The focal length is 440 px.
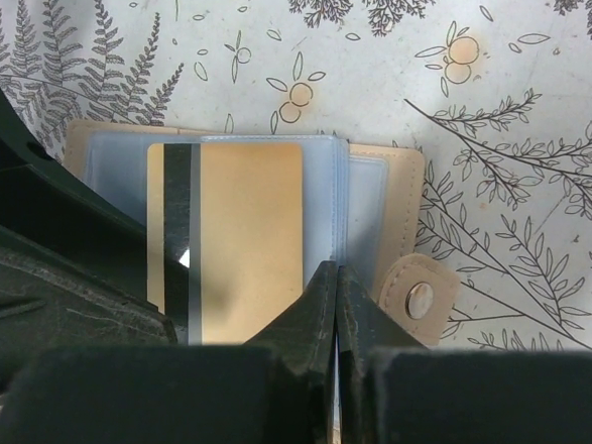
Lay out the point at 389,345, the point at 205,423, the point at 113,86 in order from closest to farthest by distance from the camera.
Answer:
1. the point at 205,423
2. the point at 389,345
3. the point at 113,86

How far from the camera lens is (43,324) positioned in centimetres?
12.4

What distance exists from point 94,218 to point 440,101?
0.127m

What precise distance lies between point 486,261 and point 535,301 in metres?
0.019

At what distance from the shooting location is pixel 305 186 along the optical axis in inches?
6.04

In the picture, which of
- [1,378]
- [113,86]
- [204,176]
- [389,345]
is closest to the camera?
[389,345]

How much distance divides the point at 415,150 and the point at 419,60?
1.27 inches

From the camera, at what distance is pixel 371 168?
0.151m

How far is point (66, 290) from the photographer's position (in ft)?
0.398

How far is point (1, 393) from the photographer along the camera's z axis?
0.125 meters

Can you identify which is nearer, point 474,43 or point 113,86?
point 474,43

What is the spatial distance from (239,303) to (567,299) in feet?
0.355

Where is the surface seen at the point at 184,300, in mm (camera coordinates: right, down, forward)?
(-39, 28, 159)

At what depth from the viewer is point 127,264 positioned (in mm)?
161

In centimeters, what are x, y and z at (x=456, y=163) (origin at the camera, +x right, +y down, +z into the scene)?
(5.4, -2.0, 14.3)

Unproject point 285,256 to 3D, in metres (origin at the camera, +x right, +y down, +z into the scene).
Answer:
(-0.003, 0.012, 0.154)

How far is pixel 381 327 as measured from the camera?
0.088 meters

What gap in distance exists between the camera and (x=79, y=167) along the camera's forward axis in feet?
0.689

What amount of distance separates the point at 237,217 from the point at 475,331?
0.293 ft

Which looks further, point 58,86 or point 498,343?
point 58,86

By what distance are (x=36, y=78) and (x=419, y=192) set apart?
0.650ft

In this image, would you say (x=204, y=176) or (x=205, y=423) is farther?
(x=204, y=176)

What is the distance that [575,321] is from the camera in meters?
0.127
